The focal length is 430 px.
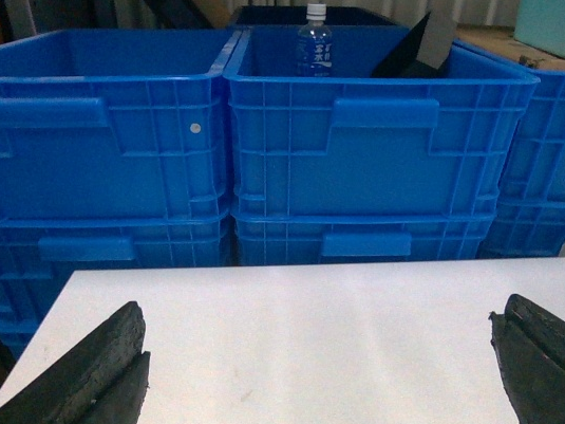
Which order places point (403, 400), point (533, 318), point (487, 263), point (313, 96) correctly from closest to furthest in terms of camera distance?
point (533, 318), point (403, 400), point (313, 96), point (487, 263)

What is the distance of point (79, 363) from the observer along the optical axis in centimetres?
7.7

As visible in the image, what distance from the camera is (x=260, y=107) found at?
421mm

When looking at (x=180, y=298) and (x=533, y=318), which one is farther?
(x=180, y=298)

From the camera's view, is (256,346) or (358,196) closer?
(256,346)

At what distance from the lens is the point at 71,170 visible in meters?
0.441

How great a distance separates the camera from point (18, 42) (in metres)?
0.594

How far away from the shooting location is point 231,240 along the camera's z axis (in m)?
0.525

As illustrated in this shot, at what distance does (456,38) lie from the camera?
675mm

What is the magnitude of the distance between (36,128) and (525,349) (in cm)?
45.0

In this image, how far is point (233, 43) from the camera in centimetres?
60.4

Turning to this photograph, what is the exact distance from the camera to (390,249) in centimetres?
49.9

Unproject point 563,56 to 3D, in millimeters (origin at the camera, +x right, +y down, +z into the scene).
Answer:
(367, -204, 555)

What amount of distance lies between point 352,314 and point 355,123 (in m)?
0.191

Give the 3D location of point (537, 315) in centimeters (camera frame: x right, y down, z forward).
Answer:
(5.3, 2.2, 8.7)

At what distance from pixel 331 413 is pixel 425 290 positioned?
19.0cm

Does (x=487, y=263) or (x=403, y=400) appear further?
(x=487, y=263)

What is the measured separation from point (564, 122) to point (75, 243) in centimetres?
56.8

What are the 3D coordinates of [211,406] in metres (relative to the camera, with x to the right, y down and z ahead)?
(-0.056, 0.155, 0.334)

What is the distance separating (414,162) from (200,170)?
0.755ft

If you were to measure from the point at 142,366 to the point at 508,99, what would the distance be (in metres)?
0.446

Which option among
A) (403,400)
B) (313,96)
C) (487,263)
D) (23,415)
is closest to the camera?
(23,415)

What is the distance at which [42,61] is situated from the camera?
0.643 metres
